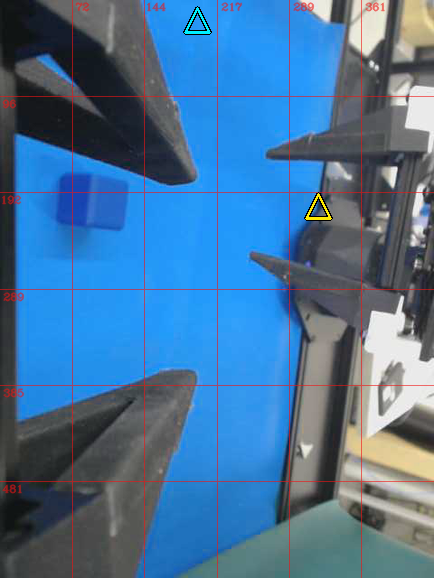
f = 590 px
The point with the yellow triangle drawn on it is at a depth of 79 centimeters.
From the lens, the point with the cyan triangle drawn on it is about 55 centimeters away.
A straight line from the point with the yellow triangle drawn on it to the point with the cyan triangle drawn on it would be 32 centimeters long.
